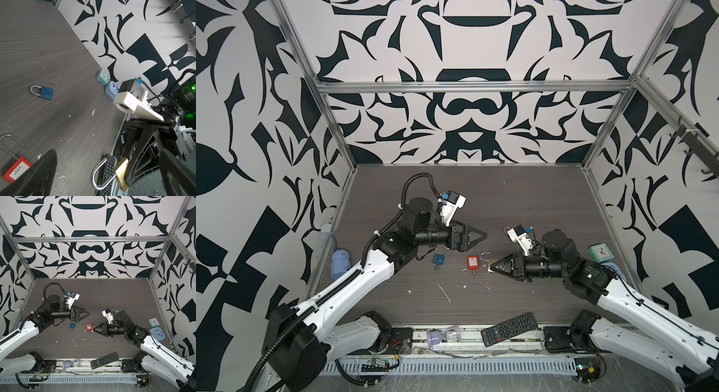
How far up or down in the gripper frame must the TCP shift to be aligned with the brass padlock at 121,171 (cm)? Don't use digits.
eight centimetres down
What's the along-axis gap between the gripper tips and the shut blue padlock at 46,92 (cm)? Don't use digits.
twenty-five centimetres
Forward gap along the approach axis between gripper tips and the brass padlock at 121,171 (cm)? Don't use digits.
three centimetres
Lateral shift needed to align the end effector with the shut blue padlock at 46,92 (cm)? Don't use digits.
nineteen centimetres left
